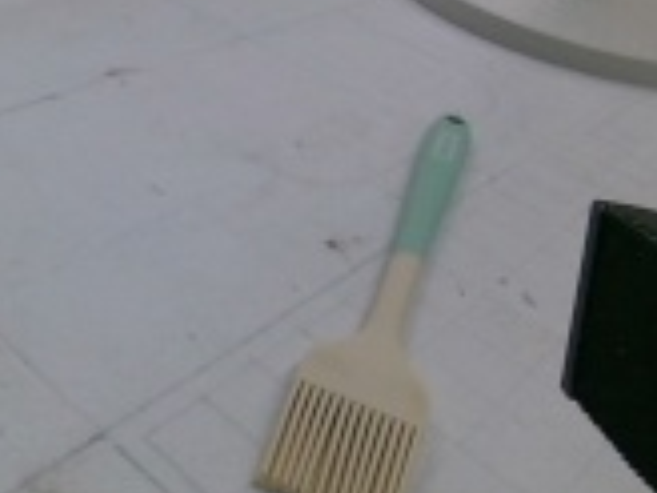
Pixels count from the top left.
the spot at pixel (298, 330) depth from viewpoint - 23.7 centimeters
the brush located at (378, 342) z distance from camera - 23.5 centimeters
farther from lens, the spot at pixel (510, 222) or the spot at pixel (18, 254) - the spot at pixel (510, 222)
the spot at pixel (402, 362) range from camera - 22.8 centimeters
